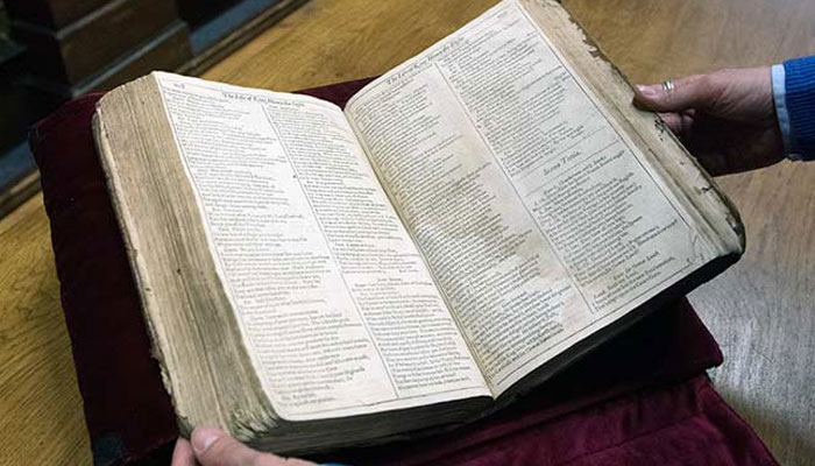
Query: What's the span of the yellowed book page @ <313, 255> along its longest direction?
Result: about 29.2 centimetres
Query: For this image, determine the depth of the yellowed book page @ <313, 255>.
Result: about 101.7 centimetres
Query: How far is the shirt cuff @ <782, 108> from where the picture was taken?
Result: about 116.8 centimetres
